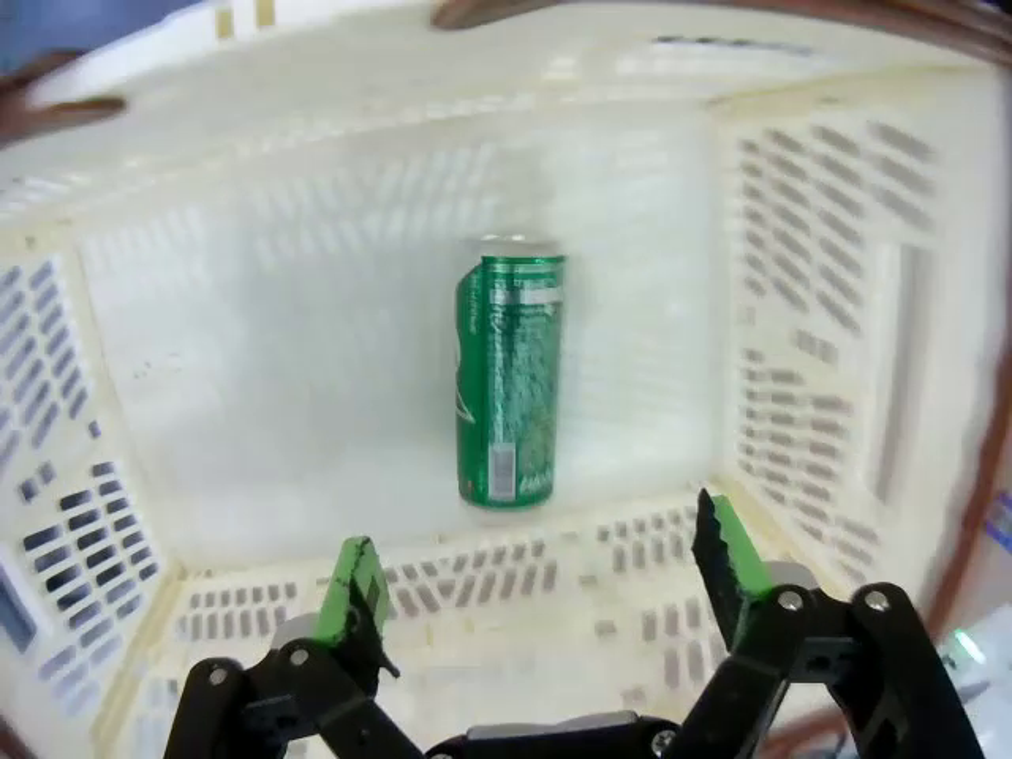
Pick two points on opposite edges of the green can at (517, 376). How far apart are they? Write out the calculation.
True size ≈ 5.1 cm
Endpoints: (456, 374), (559, 378)
Size in pixels = √((559 - 456)² + (378 - 374)²) = 103 px
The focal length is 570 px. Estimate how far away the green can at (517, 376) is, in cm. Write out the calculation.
Depth = focal length · true size / size in pixels = 570 · 5.1 / 103 = 28.2 cm
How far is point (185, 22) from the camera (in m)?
0.074
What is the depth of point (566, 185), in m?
0.280
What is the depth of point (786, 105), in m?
0.206
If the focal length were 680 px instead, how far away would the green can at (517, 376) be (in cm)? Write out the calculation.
Depth = focal length · true size / size in pixels = 680 · 5.1 / 103 = 33.7 cm
